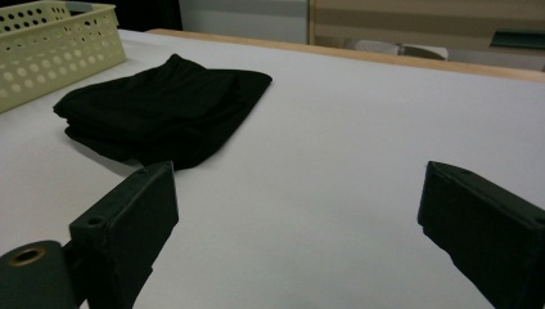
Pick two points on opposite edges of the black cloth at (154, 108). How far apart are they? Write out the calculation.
Real span ≈ 17.2 cm
Opposite edges: (65, 95), (242, 122)
Span in pixels = √((242 − 65)² + (122 − 95)²) = 179 px
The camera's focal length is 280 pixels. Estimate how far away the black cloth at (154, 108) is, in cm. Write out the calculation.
Depth = focal length × real span / span in pixels = 280 × 17.2 / 179 = 26.9 cm
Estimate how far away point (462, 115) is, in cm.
27.8
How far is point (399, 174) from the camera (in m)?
0.219
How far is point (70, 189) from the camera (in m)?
0.231
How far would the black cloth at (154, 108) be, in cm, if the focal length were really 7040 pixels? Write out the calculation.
Depth = focal length × real span / span in pixels = 7040 × 17.2 / 179 = 676.5 cm
